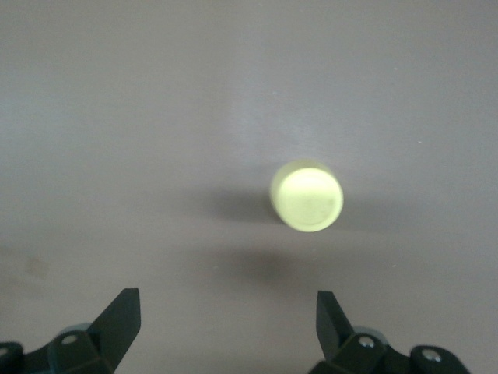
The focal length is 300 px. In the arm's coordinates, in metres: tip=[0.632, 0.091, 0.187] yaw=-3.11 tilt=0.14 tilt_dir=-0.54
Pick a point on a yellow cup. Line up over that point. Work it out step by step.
Yellow cup: at (309, 198)
Going straight down, the gripper lands at: (259, 233)
Error right in the image: about 0.050 m
Error up in the image: about 0.046 m
Image right, in the arm's axes = (cos(yaw), sin(yaw)) = (cos(-3.11), sin(-3.11)) = (-1.000, -0.032)
Image up, in the arm's axes = (-sin(yaw), cos(yaw)) = (0.032, -1.000)
Move = error right * image right + error up * image up = 0.050 * (-1.000, -0.032) + 0.046 * (0.032, -1.000) = (-0.049, -0.048) m
New position = tip + move = (0.632, 0.091) + (-0.049, -0.048) = (0.583, 0.043) m
Length of the move = sqrt((-0.049)^2 + (-0.048)^2) = 0.069 m
Lined up already (within 0.02 m)? 0.069 >= 0.02, so no
